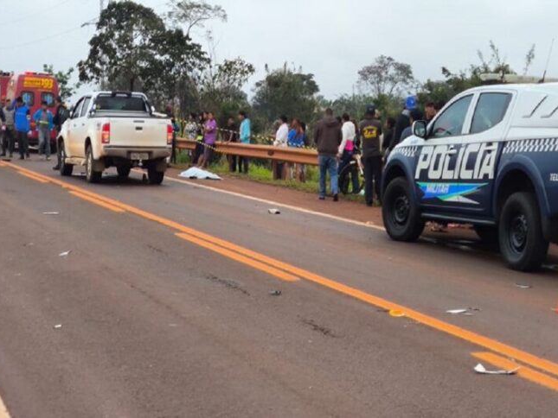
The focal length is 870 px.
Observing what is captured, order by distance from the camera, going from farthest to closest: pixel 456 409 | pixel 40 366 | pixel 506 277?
pixel 506 277 > pixel 40 366 > pixel 456 409

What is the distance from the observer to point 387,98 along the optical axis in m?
45.4

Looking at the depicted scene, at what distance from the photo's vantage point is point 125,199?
1630 cm

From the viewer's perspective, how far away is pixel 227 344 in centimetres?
653

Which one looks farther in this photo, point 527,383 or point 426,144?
point 426,144

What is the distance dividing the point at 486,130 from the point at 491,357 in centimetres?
479

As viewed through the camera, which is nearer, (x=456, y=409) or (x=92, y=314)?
(x=456, y=409)

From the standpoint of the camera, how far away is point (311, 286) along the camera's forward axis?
28.3 ft

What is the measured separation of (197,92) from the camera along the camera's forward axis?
41.8 m

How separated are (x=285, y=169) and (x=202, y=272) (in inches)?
536

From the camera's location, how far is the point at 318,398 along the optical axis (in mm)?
5325

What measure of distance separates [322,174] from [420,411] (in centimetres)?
1275

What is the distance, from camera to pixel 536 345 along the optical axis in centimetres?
653

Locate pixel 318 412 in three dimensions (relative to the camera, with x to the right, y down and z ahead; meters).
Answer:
(0.23, 1.19, 5.08)

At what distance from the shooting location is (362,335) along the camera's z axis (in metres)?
6.77

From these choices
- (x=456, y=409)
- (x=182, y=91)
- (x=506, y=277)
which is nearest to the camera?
(x=456, y=409)

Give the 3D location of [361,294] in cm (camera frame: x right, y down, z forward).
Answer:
(78, 82, 823)

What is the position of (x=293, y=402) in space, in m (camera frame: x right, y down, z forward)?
(0.09, 1.17, 5.26)

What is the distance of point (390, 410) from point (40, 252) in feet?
21.0

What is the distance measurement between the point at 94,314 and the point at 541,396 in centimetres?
381

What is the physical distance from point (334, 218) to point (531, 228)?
5.63 metres

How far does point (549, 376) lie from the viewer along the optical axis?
5.76 metres

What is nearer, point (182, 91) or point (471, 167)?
point (471, 167)
